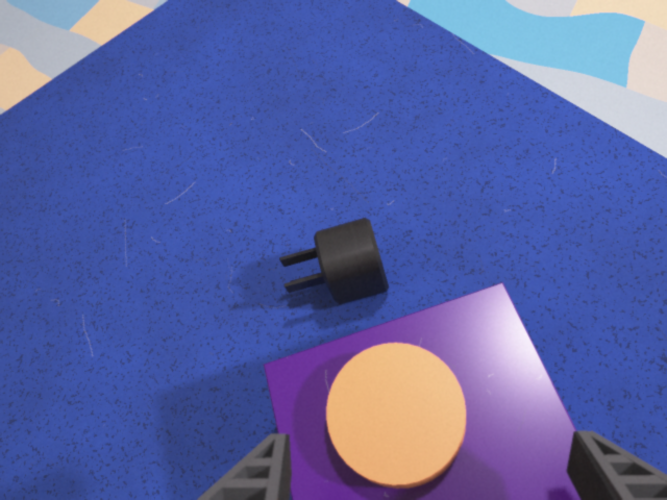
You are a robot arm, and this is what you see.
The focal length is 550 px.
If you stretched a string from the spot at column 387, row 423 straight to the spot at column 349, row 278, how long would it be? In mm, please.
72

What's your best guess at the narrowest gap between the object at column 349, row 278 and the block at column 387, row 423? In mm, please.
30

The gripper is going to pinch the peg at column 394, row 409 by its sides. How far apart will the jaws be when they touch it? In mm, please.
40

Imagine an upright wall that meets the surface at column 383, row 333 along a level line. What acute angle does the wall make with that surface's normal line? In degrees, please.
0

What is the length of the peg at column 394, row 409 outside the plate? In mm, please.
10

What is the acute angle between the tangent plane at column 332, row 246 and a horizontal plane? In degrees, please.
0

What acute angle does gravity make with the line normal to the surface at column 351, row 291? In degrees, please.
90

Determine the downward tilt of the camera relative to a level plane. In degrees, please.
59

